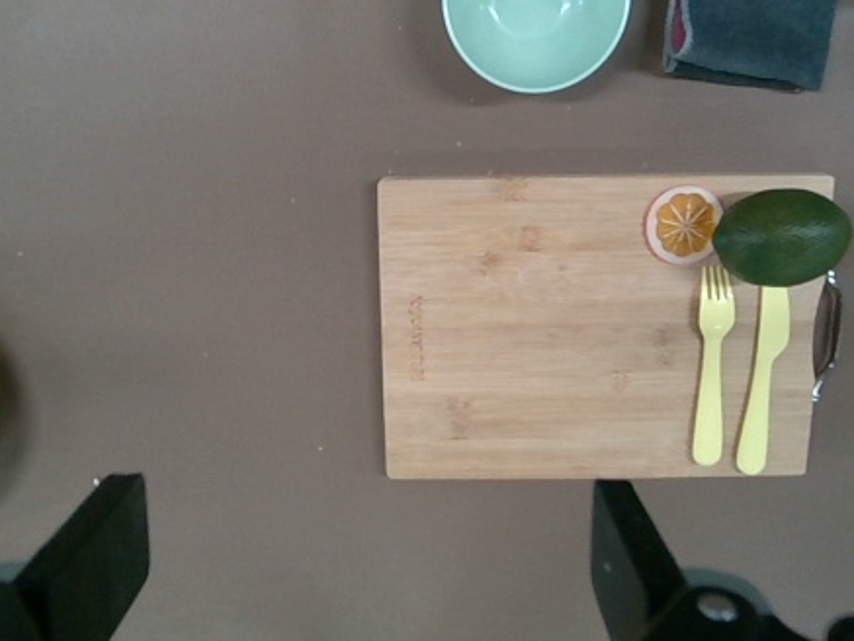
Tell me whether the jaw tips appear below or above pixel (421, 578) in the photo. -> above
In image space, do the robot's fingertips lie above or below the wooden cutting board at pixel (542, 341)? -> below
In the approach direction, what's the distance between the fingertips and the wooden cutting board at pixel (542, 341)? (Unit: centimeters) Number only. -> 40.1
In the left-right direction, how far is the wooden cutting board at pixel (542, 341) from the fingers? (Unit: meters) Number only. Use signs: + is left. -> -0.102
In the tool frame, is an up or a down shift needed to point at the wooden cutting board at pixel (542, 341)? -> down
